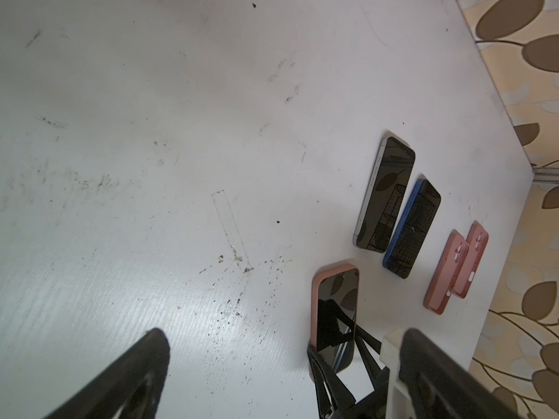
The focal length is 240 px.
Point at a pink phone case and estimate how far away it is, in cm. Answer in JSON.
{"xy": [477, 237], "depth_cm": 52.6}
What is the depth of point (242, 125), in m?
0.220
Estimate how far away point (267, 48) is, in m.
0.221
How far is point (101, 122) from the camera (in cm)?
16.7
